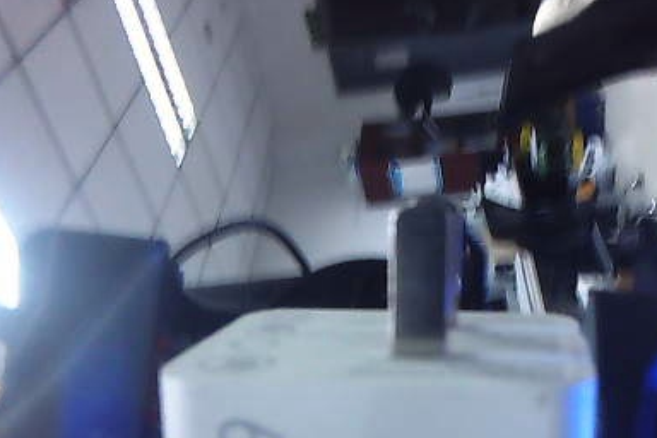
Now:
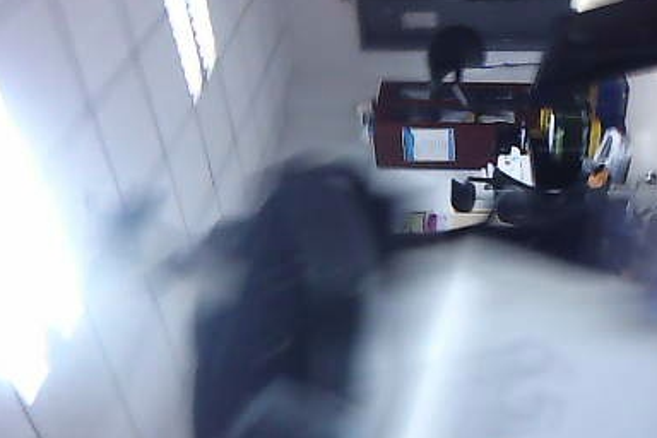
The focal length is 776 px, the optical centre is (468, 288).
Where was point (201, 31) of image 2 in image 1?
[177, 94]
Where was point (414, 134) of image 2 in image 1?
[400, 171]
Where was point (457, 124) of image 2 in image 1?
[441, 156]
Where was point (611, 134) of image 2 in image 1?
[593, 146]
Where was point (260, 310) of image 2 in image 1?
moved
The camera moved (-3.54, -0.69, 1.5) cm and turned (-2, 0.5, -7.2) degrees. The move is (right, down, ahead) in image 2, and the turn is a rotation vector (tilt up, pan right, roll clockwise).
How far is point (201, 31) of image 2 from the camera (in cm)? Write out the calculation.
Same point in image 1: (177, 94)
Lens distortion: small
With the camera's turn undone = (177, 94) rotated by (2, -0.5, 7.2) degrees = (195, 28)
Shift in x = 195 - 201 = -6 px, too small to triangulate
Depth ≈ 459.3 cm
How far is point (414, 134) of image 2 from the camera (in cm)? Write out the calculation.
Same point in image 1: (400, 171)
Lens distortion: small
With the camera's turn undone = (400, 171) rotated by (2, -0.5, 7.2) degrees = (410, 135)
Shift in x = 410 - 414 = -4 px, too small to triangulate
Depth ≈ 560.3 cm
